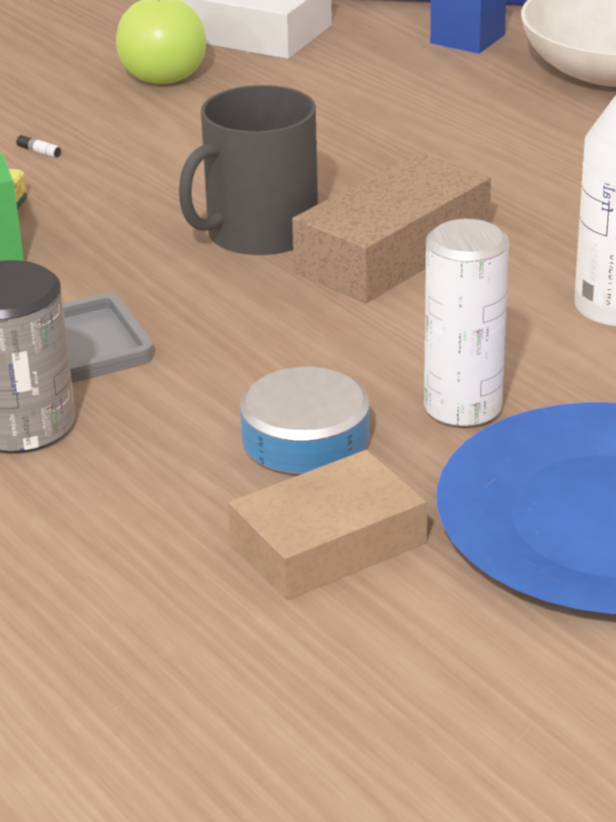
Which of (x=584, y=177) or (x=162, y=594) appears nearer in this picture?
(x=162, y=594)

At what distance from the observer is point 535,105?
1.67 m

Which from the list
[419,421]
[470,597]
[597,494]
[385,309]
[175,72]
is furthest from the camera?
[175,72]

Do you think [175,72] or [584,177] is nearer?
[584,177]

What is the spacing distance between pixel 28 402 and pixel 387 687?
32.8 cm

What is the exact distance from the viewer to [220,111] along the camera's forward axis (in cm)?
145.9

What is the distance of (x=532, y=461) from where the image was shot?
1195mm

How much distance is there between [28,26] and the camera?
6.102 feet

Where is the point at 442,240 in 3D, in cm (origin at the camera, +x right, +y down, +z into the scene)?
(8.6, -10.9, 118.1)

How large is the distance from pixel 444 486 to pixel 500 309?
0.409 ft

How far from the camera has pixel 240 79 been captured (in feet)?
5.69

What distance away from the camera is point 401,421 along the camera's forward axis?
124.9 cm

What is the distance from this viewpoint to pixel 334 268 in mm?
1389

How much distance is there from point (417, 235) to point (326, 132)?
0.879ft

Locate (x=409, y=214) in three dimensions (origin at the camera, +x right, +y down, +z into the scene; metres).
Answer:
(0.077, -0.148, 1.396)

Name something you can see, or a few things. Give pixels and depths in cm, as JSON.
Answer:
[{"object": "box", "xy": [385, 225], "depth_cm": 138.3}, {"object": "can", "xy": [304, 419], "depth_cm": 119.1}]

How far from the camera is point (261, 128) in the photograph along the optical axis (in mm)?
1482

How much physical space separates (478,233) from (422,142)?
17.41 inches
